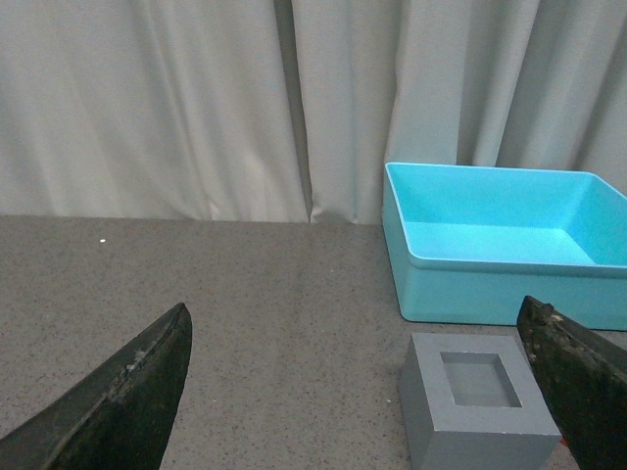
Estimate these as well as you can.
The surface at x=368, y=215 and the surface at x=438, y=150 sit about 14.8 cm from each other.
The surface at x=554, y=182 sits 60.3 cm from the camera.
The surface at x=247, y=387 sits 38.4 cm from the camera.
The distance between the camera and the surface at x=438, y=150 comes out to 58.5 cm.
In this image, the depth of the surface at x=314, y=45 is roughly 48.3 cm.
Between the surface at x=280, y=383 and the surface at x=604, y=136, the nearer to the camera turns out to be the surface at x=280, y=383.
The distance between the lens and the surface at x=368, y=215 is 64.4 cm.
